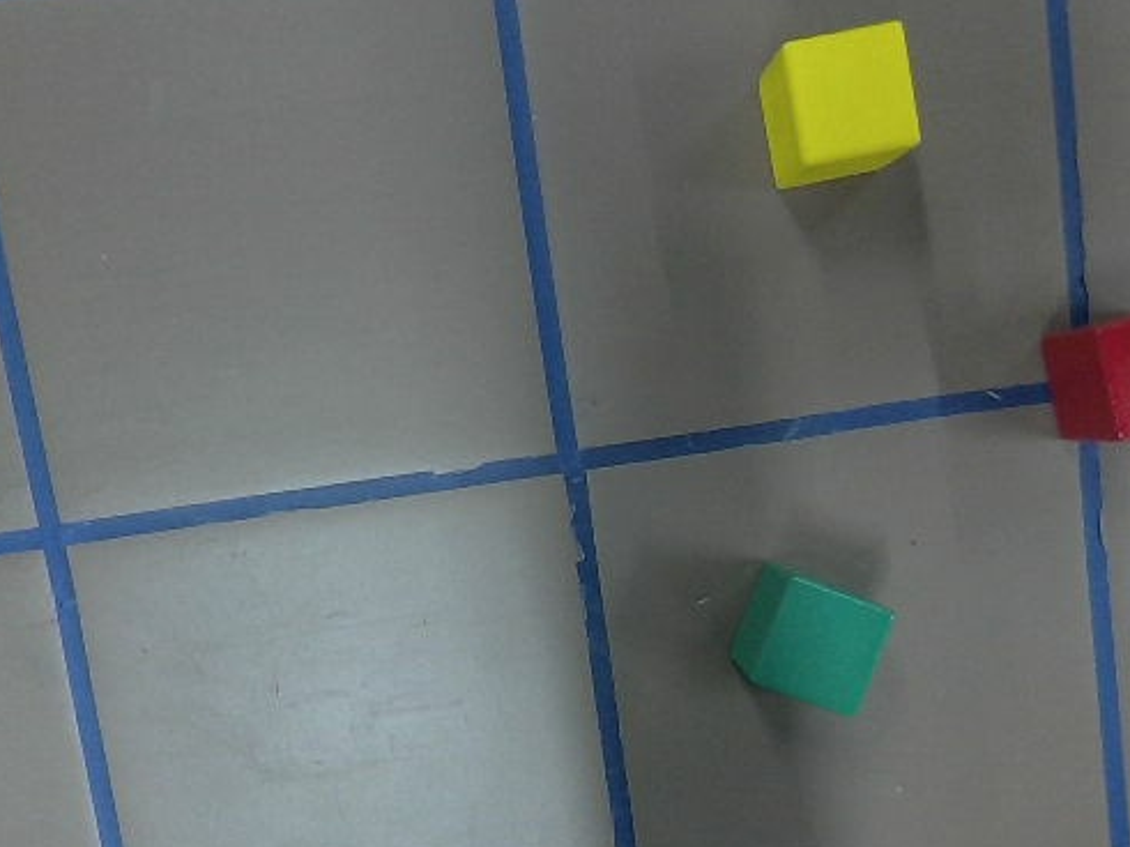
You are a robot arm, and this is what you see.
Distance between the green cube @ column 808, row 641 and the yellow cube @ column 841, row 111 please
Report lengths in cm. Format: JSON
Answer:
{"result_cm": 21.2}
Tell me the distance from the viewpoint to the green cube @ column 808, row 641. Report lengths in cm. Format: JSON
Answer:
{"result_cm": 44.4}
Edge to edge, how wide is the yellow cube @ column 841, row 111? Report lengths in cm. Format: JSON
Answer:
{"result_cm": 5.9}
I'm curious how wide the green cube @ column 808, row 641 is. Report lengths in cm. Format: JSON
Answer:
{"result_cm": 5.9}
